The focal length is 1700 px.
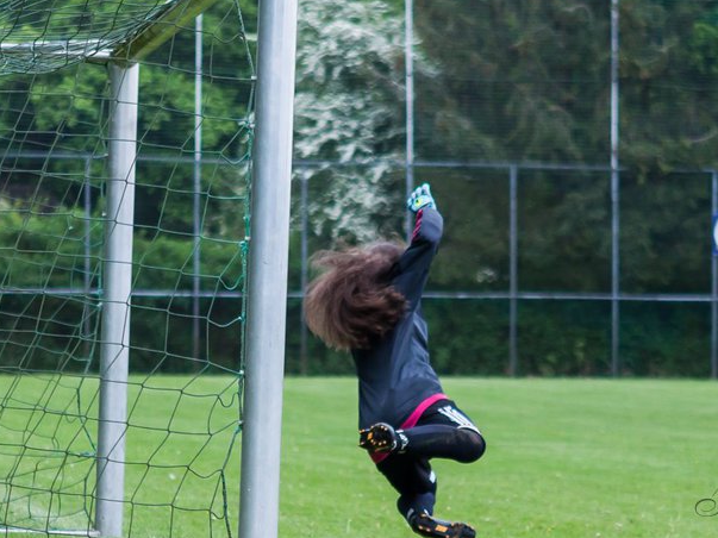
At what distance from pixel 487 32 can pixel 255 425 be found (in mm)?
24319

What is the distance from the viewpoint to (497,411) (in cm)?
1859

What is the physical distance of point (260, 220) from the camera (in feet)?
19.2

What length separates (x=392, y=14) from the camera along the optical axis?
98.7 feet

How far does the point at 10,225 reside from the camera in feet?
74.3

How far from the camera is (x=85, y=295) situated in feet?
27.7

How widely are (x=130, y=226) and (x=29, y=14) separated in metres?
1.70

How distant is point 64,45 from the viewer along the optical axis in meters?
7.52

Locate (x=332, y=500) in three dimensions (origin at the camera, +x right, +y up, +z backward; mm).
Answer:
(-145, -1292, -9487)

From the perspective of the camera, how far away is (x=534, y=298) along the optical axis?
92.2 ft

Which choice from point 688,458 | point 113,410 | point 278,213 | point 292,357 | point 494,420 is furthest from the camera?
point 292,357

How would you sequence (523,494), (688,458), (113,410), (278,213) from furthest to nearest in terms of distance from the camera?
(688,458), (523,494), (113,410), (278,213)

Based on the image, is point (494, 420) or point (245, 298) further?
point (494, 420)

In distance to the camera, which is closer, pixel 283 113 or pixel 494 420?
pixel 283 113

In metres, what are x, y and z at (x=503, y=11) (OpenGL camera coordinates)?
(2.53, 4.53, -29.65)

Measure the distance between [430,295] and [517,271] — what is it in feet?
5.24

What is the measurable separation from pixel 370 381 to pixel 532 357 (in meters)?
21.5

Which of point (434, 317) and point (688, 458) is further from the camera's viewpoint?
point (434, 317)

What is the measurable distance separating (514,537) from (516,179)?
67.6ft

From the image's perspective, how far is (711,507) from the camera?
9.47 m

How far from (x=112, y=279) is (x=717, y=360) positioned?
22.5 meters

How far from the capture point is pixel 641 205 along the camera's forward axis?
29.0m

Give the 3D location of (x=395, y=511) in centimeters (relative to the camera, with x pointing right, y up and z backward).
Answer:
(20, -129, -904)
